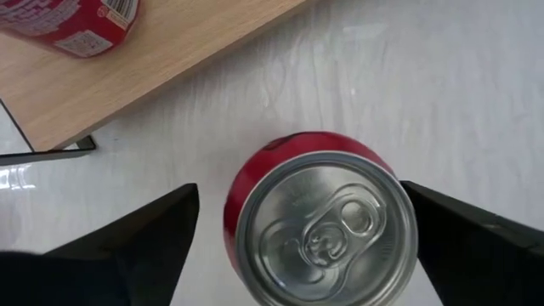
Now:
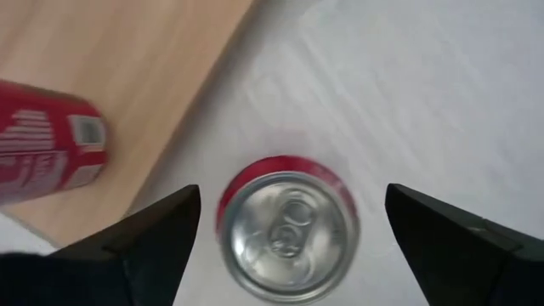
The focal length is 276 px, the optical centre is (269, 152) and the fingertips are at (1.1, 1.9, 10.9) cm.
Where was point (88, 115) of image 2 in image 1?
out of view
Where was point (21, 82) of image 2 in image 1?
out of view
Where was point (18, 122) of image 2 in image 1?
out of view
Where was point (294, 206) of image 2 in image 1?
[352, 207]
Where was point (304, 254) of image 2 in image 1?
[340, 269]
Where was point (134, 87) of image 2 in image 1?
out of view
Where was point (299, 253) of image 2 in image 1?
[334, 265]
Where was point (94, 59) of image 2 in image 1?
out of view
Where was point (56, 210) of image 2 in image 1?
[23, 70]
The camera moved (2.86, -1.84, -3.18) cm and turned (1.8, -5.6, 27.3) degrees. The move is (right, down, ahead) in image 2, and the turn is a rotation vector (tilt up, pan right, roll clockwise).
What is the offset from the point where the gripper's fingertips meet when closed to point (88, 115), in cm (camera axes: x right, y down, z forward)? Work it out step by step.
In image 1: out of view, so can't triangulate
Estimated depth ≈ 16.9 cm
Right of the camera = (x − centre x) × depth ÷ focal length = (88 − 269) × 16.9 ÷ 276 = -11.1 cm
Down from the camera = (y − centre y) × depth ÷ focal length = (115 − 152) × 16.9 ÷ 276 = -2.3 cm
Offset = (right, down, depth) − fingertips = (-11.1, -2.3, 16.9) − (1.1, 1.9, 10.9) = (-12.2, -4.2, 6.0) cm
If I closed now, would that point be between the fingertips? no
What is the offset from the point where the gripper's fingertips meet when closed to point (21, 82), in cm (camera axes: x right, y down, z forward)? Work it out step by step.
In image 1: out of view, so can't triangulate
Estimated depth ≈ 19.2 cm
Right of the camera ≈ -17.5 cm
Down from the camera ≈ -4.9 cm
Offset = (right, down, depth) − fingertips = (-17.5, -4.9, 19.2) − (1.1, 1.9, 10.9) = (-18.6, -6.8, 8.3) cm
If I closed now, would that point be between the fingertips? no
